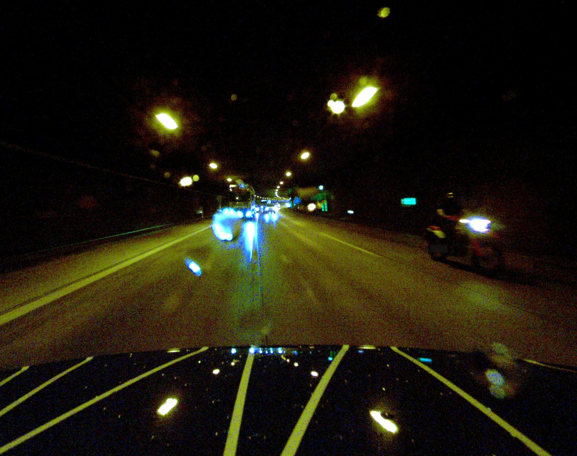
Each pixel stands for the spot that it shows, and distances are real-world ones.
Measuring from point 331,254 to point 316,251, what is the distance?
730 millimetres

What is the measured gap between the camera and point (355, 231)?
17387 millimetres

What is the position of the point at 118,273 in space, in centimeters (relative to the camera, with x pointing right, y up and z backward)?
(-446, -121, -677)

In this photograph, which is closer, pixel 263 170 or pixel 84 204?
pixel 84 204

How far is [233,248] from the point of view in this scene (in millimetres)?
10772

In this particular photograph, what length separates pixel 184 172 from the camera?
2303 centimetres

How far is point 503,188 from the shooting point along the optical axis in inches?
406

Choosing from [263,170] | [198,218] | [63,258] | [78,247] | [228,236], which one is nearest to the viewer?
[63,258]

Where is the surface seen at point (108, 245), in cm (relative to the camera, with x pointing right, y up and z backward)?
(-795, -77, -1122)

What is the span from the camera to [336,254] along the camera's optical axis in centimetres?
952

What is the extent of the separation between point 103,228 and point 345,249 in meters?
11.3

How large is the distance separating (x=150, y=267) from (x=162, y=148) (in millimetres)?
8311

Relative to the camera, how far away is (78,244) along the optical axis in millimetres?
10518

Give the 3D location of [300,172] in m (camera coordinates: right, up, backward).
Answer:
(1.17, 6.01, -29.62)

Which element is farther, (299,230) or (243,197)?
(243,197)

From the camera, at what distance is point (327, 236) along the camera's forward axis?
14813 mm

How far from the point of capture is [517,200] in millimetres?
9885

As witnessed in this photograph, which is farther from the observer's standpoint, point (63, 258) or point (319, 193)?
point (319, 193)

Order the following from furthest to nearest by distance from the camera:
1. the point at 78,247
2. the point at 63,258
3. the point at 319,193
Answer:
1. the point at 319,193
2. the point at 78,247
3. the point at 63,258

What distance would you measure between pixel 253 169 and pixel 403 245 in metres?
17.7

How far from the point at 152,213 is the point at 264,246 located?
38.7 ft

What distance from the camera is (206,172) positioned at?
24475 millimetres

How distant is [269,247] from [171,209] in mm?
15302
